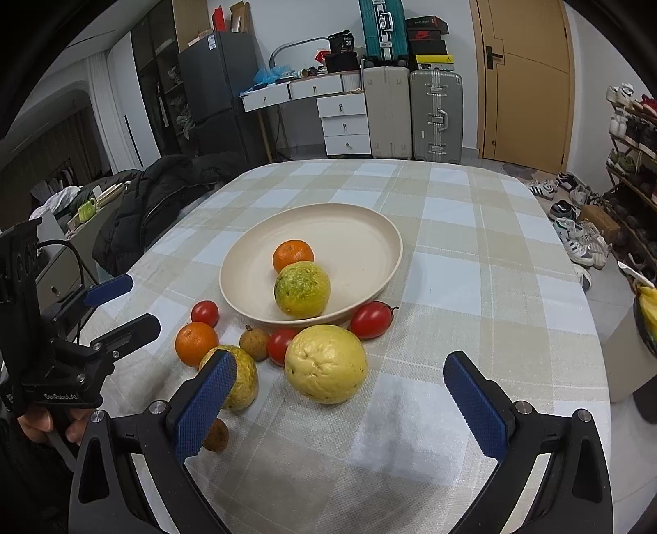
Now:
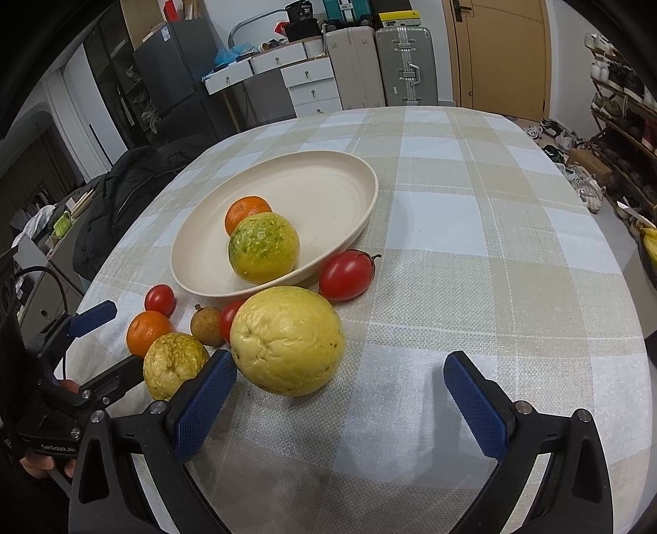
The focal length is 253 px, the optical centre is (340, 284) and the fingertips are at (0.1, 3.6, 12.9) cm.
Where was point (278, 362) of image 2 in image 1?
[325, 378]
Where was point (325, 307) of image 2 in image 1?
[358, 344]
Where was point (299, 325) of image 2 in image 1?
[342, 355]
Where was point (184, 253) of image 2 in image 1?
[230, 276]
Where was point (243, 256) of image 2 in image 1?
[286, 297]
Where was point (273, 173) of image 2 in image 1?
[312, 217]
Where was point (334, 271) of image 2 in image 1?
[362, 316]
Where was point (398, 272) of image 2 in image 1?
[409, 321]
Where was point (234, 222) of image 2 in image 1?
[283, 260]
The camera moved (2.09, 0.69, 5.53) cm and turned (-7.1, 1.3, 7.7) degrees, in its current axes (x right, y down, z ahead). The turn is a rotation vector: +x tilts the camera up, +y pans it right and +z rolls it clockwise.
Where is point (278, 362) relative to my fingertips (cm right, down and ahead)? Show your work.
Same point in image 1: (325, 378)
Lens distortion: small
Without the rotation = (325, 378) rotated by (7.1, -1.3, -7.7) degrees = (330, 345)
Parallax in x = 330 - 278 = 52 px
Pixels from centre = 330 - 340 = -10 px
Depth = (focal length × move right - pixels from centre × move ahead) / parallax = (253 × 2.09 - (-10) × 5.53) / 52 = (528.77 - (-55.3)) / 52 = 584.07 / 52 = 11.2 cm
Right of the camera ≈ -2.9 cm
Down from the camera ≈ 3.7 cm
Offset = (right, down, depth) - fingertips = (-2.9, 3.7, 11.2) - (0.1, 3.6, 12.9) = (-3.0, 0.1, -1.7) cm
Would closing now pinch that exact spot? maybe
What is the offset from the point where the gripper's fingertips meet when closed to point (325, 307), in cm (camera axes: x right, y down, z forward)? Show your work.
Same point in image 1: (358, 344)
Lens distortion: small
Without the rotation = (358, 344) rotated by (7.1, -1.3, -7.7) degrees = (358, 309)
Parallax in x = 358 - 325 = 33 px
Pixels from centre = 358 - 340 = 18 px
Depth = (focal length × move right - pixels from centre × move ahead) / parallax = (253 × 2.09 - 18 × 5.53) / 33 = (528.77 - 99.54) / 33 = 429.23 / 33 = 13.0 cm
Right of the camera = (x - centre x) × depth / focal length = (325 - 340) × 13.0 / 253 = -0.8 cm
Down from the camera = (y - centre y) × depth / focal length = (307 - 284) × 13.0 / 253 = 1.2 cm
Offset = (right, down, depth) - fingertips = (-0.8, 1.2, 13.0) - (0.1, 3.6, 12.9) = (-0.9, -2.4, 0.1) cm
Would closing now pinch that exact spot? no
